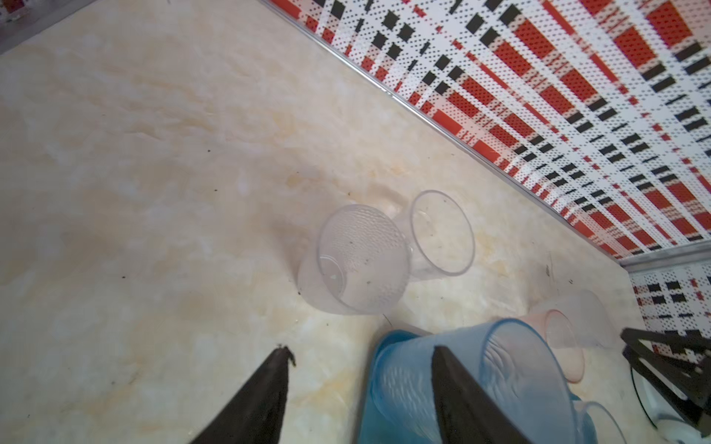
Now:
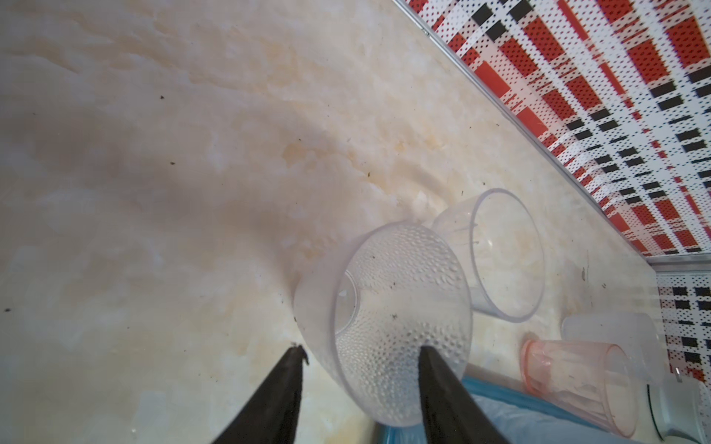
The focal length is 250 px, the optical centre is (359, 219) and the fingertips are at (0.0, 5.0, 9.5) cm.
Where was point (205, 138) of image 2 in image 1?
[235, 174]
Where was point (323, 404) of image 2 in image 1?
[321, 355]
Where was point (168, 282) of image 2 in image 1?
[214, 264]
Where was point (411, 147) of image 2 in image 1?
[381, 173]
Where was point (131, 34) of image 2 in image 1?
[191, 115]
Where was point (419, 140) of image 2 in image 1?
[386, 169]
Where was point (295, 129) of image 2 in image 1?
[294, 165]
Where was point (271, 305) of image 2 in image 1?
[281, 282]
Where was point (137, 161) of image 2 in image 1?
[195, 189]
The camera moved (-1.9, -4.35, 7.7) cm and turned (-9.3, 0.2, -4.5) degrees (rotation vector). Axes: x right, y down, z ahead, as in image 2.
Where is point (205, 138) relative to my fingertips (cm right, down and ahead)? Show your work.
Same point in image 1: (235, 174)
Lens distortion: small
Without the rotation = (235, 174) rotated by (9.3, -0.2, 4.5) degrees = (234, 120)
Shift in x = 234 - 205 = 29 px
Pixels from centre = 234 - 359 = -125 px
Depth = (focal length * move right - pixels from centre * move ahead) / shift = (250 * (-1.9) - (-125) * 7.7) / 29 = (-475 - (-962.5)) / 29 = 487.5 / 29 = 16.8 cm
Right of the camera ≈ -10.4 cm
Down from the camera ≈ -5.1 cm
From the fingertips = (right, down, depth) - fingertips = (-10.4, -5.1, 16.8) - (0.0, 5.0, 9.5) = (-10.4, -10.1, 7.3) cm
Would the fingertips close on that exact spot? no
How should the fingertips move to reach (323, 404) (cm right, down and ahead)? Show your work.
Same point in image 1: (321, 355)
Lens distortion: small
Without the rotation = (321, 355) rotated by (9.3, -0.2, 4.5) degrees = (314, 303)
Shift in y = 303 - 404 = -101 px
Pixels from centre = 303 - 219 = 84 px
Depth = (focal length * move down - pixels from centre * move ahead) / shift = (250 * (-4.35) - 84 * 7.7) / (-101) = (-1087.5 - 646.8) / (-101) = -1734.3 / (-101) = 17.2 cm
Right of the camera ≈ -2.5 cm
Down from the camera ≈ 12.0 cm
From the fingertips = (right, down, depth) - fingertips = (-2.5, 12.0, 17.2) - (0.0, 5.0, 9.5) = (-2.5, 7.0, 7.7) cm
Would the fingertips close on that exact spot? no
